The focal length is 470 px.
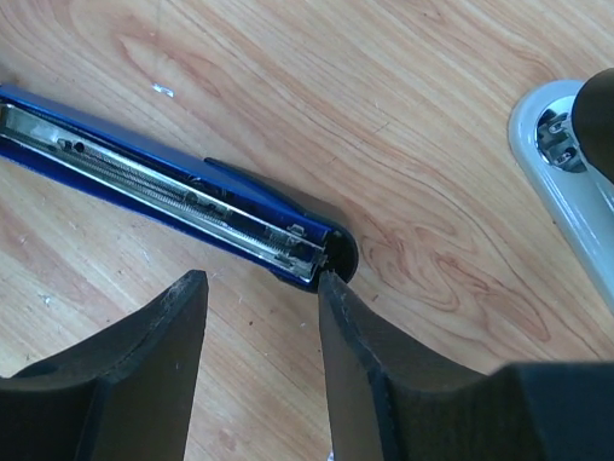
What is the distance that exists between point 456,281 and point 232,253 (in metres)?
0.088

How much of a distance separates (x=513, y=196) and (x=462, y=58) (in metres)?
0.057

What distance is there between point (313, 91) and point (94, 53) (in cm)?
9.0

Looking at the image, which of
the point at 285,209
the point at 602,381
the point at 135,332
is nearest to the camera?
the point at 602,381

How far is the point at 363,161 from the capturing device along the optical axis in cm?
18.6

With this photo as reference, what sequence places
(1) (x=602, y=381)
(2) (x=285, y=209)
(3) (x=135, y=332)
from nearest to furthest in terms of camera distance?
(1) (x=602, y=381) → (3) (x=135, y=332) → (2) (x=285, y=209)

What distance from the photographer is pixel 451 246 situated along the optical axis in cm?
18.7

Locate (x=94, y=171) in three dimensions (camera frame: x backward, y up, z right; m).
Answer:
(-0.177, 0.023, -0.082)

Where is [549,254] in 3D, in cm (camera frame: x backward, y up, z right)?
(-18.8, -0.9, 9.4)

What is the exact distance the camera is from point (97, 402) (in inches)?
2.44

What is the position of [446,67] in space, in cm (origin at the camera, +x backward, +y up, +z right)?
(-18.4, 6.3, 5.4)

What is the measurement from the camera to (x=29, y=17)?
0.182 meters

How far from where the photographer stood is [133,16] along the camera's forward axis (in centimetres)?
18.2

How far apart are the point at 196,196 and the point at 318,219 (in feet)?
0.154

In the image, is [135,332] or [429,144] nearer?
[135,332]

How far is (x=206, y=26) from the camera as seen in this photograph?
0.599 ft

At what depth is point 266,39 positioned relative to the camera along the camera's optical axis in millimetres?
183

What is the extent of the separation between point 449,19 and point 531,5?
32 millimetres

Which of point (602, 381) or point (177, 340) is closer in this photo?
point (602, 381)

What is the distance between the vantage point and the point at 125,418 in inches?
2.89

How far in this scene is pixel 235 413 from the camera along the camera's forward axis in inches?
7.52

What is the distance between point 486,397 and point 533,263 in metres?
0.165

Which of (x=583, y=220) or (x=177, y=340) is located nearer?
(x=177, y=340)
